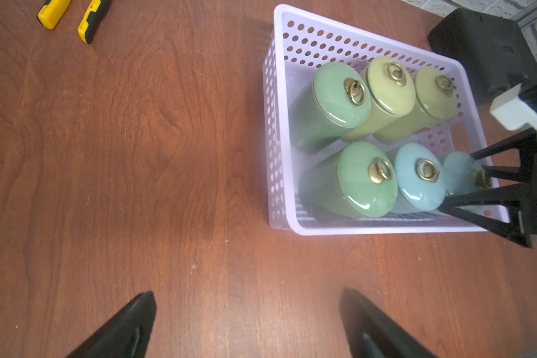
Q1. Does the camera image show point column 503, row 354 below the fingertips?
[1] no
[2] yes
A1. [2] yes

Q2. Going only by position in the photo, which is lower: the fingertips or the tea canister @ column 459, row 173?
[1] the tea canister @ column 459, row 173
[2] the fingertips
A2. [2] the fingertips

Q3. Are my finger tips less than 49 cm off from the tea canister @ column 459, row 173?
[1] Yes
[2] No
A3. [1] Yes

